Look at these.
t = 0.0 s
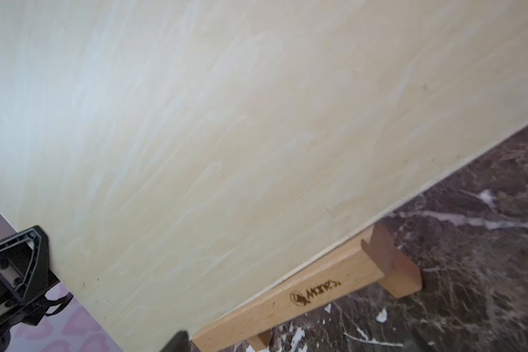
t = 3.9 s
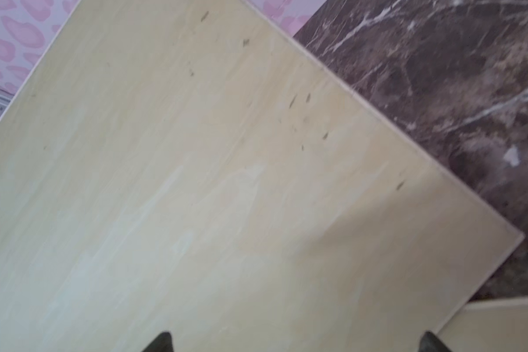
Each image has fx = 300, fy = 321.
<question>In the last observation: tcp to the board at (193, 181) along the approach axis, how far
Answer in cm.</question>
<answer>9.5 cm</answer>
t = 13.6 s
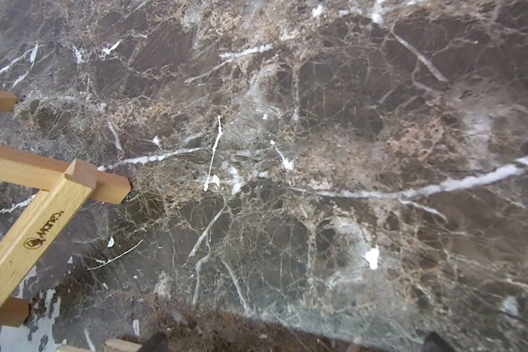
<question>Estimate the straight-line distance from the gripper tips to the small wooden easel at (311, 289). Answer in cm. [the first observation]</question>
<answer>6.7 cm</answer>
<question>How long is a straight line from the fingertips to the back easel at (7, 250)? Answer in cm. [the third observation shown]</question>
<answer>24.0 cm</answer>
